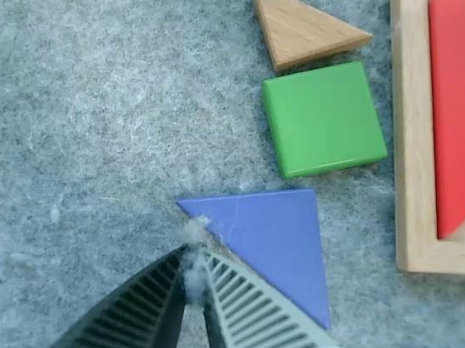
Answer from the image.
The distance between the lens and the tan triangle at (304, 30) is 13.4 centimeters.
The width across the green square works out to 3.6 centimeters.
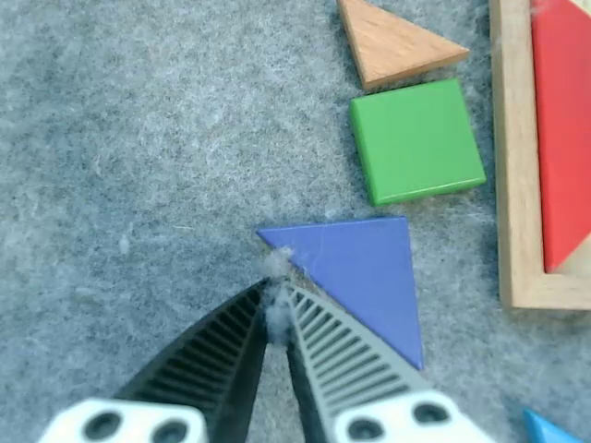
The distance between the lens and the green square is 13.0 centimeters.
